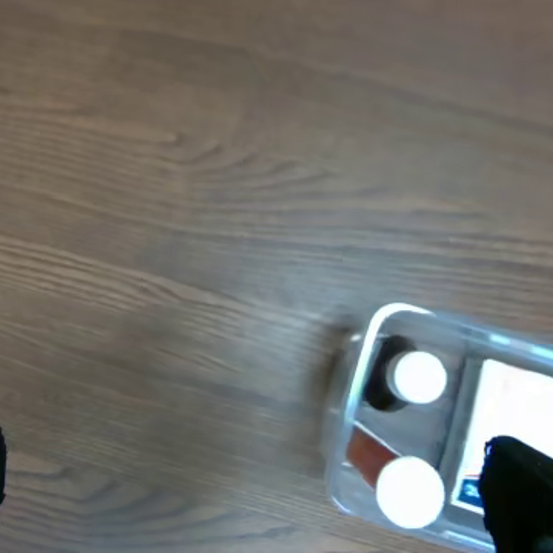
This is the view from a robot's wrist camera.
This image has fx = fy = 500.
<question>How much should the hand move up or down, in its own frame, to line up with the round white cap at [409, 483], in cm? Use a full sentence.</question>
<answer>In the tool frame, the vertical correction needed to align with the round white cap at [409, 483] is 13 centimetres down.</answer>
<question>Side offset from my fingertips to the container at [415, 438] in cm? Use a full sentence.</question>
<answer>Seen from the wrist camera, the container is offset from the fingertips by 14 centimetres to the right.</answer>
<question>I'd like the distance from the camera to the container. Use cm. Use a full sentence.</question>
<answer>From the viewpoint of this photo, the container is 40 centimetres away.</answer>
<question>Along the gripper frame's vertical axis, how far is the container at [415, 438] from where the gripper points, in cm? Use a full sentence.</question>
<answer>The up/down offset of the container at [415, 438] from the tool axis, in the gripper's frame, is 22 centimetres down.</answer>
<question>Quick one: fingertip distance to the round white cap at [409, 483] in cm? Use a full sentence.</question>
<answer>From the fingertips, the distance to the round white cap at [409, 483] comes to 19 centimetres.</answer>
